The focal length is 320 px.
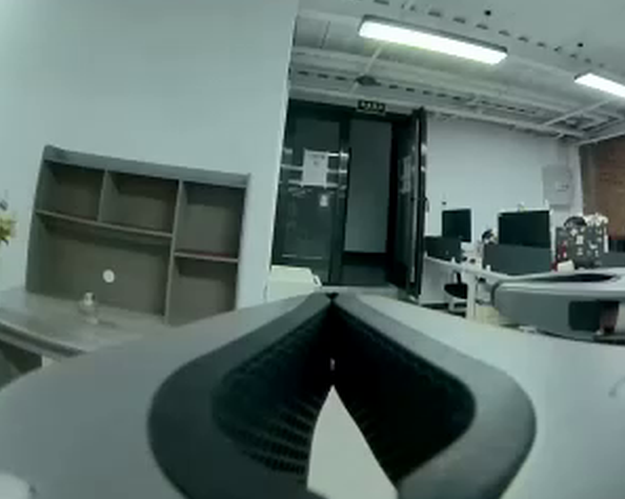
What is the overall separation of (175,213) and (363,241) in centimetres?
329.6

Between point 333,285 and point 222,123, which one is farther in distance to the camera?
point 333,285

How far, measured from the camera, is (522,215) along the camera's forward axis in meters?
2.315

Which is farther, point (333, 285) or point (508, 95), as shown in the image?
point (333, 285)

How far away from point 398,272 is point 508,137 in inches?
98.41

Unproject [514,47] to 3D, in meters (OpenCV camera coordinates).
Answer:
(1.857, -1.687, 2.126)

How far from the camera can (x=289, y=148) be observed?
3906mm

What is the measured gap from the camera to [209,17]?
115.8 cm

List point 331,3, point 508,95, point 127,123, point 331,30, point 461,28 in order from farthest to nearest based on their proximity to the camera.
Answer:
point 508,95, point 331,30, point 461,28, point 331,3, point 127,123

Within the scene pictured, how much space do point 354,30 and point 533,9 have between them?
1561 millimetres

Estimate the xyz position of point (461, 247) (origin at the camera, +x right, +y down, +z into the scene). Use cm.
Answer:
(152.1, 4.0, 315.5)

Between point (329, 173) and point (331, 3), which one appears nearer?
point (331, 3)

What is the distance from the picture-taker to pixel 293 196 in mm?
4001

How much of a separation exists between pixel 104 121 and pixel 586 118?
5.573 metres

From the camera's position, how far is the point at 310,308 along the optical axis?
0.360 ft

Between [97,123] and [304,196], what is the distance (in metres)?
2.976

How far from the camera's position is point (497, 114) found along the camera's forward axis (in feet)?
12.001

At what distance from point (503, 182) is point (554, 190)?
100.6cm

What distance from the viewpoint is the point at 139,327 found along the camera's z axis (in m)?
1.097

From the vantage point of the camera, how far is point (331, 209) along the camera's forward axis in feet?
13.399

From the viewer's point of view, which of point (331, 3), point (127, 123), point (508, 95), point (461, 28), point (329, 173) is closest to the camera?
point (127, 123)

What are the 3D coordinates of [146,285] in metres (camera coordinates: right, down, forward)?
(-0.665, 0.173, 1.268)

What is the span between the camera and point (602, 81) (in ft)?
6.406
